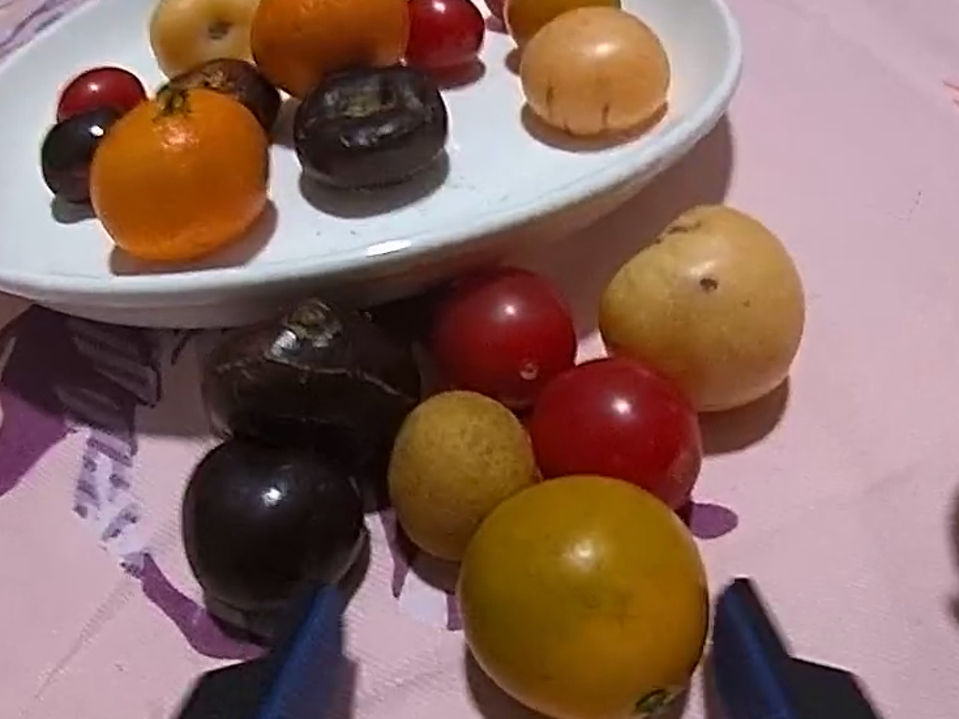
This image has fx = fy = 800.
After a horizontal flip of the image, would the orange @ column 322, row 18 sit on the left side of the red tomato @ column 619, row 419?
no
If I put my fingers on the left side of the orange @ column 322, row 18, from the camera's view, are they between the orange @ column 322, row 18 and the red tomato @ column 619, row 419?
no
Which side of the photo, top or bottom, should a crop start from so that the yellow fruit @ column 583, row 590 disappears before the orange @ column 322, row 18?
bottom
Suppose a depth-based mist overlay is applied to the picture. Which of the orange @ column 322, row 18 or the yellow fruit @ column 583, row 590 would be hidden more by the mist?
the orange
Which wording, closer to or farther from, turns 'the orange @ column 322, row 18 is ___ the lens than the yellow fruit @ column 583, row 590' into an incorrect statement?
closer to
